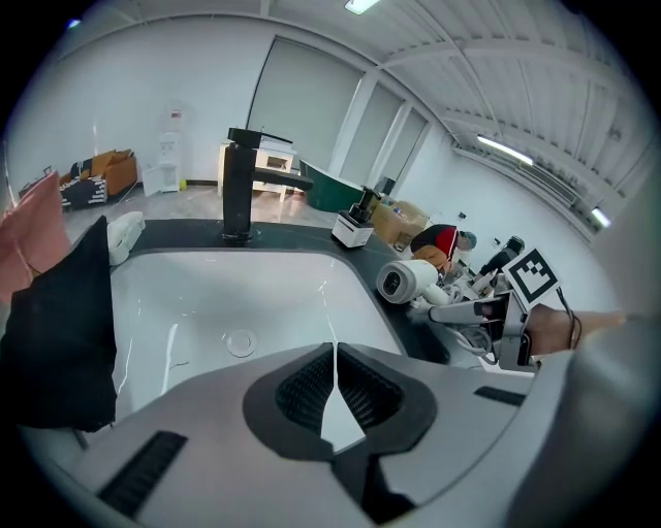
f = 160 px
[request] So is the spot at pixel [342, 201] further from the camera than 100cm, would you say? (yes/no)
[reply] Yes.
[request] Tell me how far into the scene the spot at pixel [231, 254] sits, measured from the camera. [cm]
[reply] 23.6cm.
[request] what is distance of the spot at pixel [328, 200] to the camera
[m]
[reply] 2.408m.
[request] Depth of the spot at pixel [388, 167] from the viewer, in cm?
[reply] 309.5cm.
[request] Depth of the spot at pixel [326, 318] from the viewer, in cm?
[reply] 22.4cm.
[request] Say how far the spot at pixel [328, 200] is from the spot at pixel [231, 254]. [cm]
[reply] 241.4cm.
